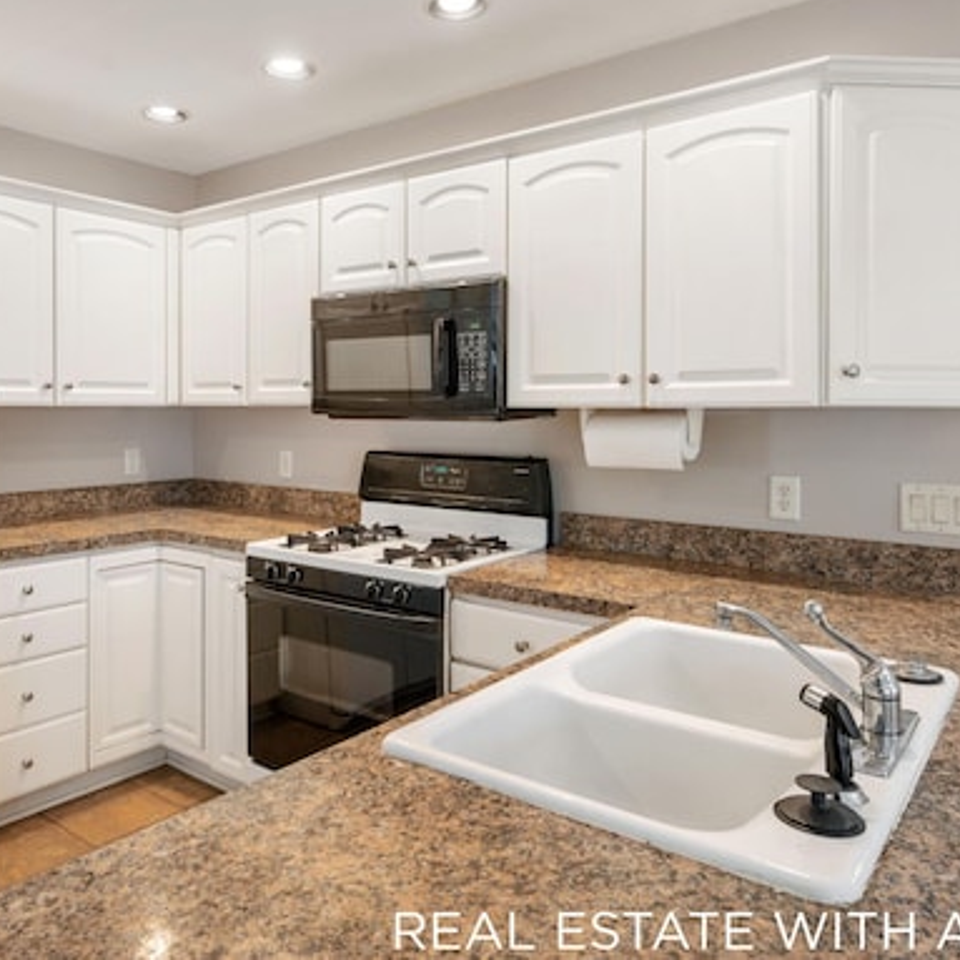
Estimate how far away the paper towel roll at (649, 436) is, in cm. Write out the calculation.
Edges: (581, 438), (702, 438)
Physical size ≈ 33.5 cm
Size in the image = 702 - 581 = 121 px
Focal length ≈ 830 px
Depth = focal length × physical size / size in the image = 830 × 33.5 / 121 = 229.8 cm
